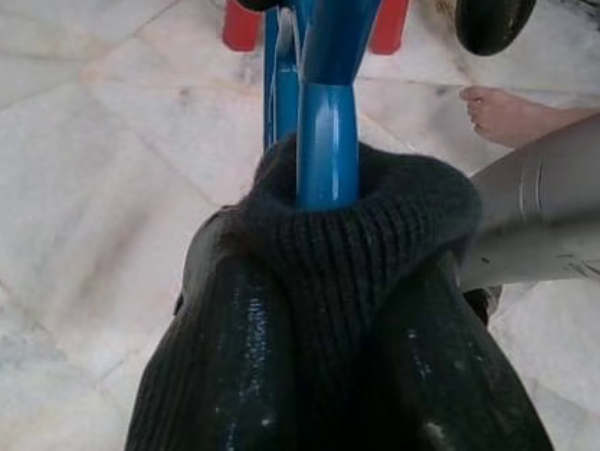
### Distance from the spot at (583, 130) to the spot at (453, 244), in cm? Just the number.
30.9

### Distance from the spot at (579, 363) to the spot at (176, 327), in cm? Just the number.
94.8

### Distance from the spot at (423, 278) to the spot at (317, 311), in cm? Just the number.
1.3

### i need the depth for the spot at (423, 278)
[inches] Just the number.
2.6

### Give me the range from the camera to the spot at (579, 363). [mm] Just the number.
891

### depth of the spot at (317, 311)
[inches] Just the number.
2.6

